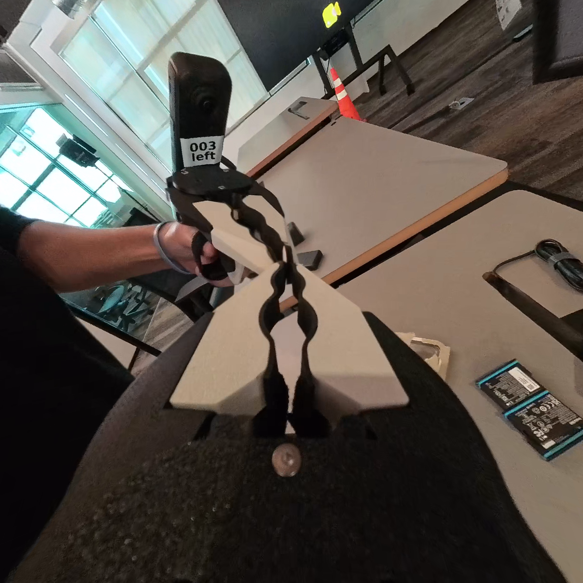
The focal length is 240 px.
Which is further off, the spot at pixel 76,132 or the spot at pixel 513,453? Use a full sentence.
When the spot at pixel 76,132 and the spot at pixel 513,453 are compared by camera distance, the farther is the spot at pixel 76,132.
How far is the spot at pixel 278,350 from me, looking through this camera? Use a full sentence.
Along the camera's viewing axis, the spot at pixel 278,350 is 59.4cm out.
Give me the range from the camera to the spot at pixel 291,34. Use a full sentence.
The distance from the camera to the spot at pixel 291,34 is 258.8cm.
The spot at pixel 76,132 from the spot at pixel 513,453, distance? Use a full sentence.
The actual distance between the spot at pixel 76,132 and the spot at pixel 513,453 is close to 563.4cm.
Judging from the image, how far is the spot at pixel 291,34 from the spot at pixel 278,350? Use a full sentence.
The Euclidean distance from the spot at pixel 291,34 to the spot at pixel 278,350 measures 348.9cm.
